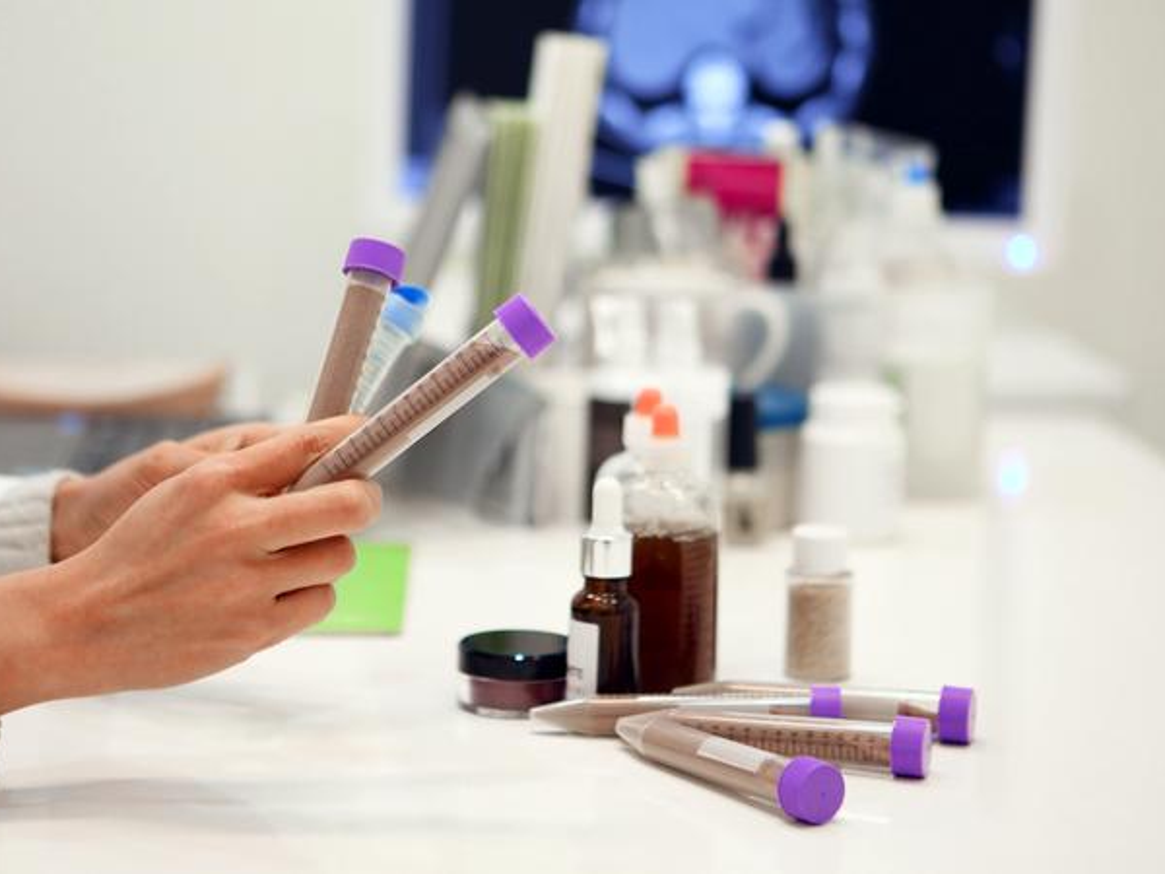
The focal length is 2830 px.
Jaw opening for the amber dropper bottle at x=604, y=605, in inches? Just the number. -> 1
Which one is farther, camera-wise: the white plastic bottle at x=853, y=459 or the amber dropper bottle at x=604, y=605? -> white plastic bottle
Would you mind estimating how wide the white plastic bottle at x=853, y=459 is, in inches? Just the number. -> 2
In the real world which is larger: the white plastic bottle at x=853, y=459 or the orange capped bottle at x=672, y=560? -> orange capped bottle
